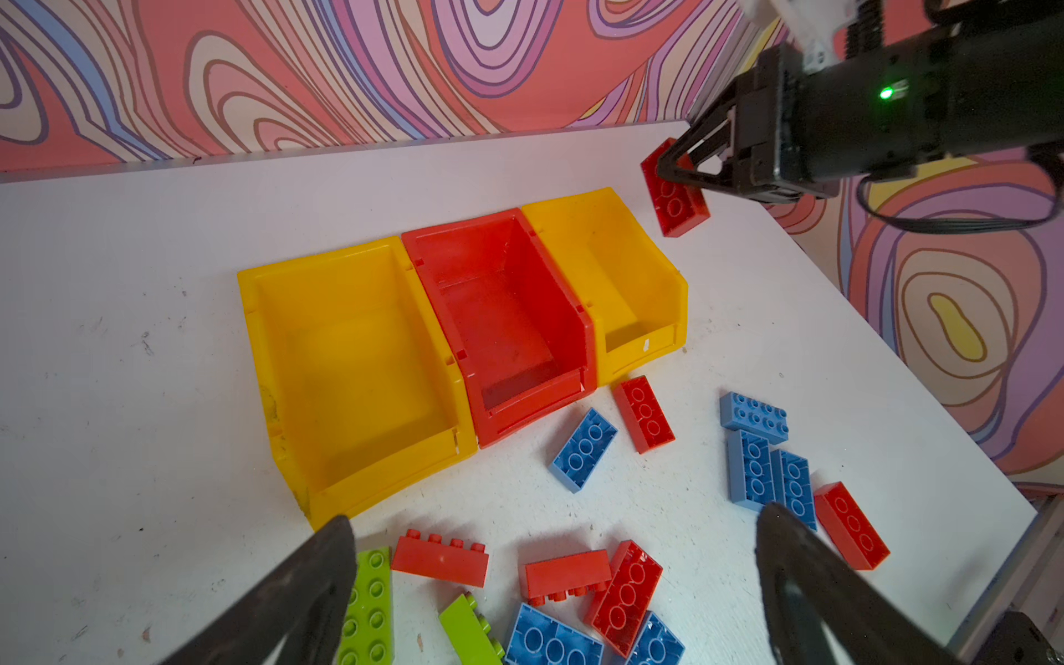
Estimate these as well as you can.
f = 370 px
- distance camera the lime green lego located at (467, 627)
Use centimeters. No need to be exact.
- 24 cm
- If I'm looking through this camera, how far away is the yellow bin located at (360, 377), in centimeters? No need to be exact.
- 33 cm
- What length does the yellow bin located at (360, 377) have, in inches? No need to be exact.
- 7 in
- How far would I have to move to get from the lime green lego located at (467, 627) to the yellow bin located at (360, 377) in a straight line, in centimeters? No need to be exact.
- 20 cm
